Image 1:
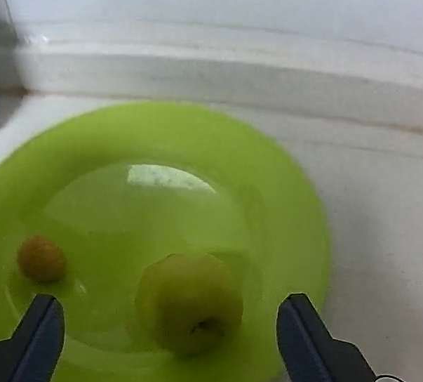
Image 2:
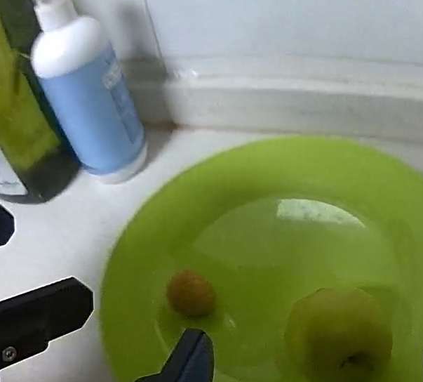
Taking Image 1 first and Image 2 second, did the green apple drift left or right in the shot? Right
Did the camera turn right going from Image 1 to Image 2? No
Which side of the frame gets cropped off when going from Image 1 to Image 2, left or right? Right
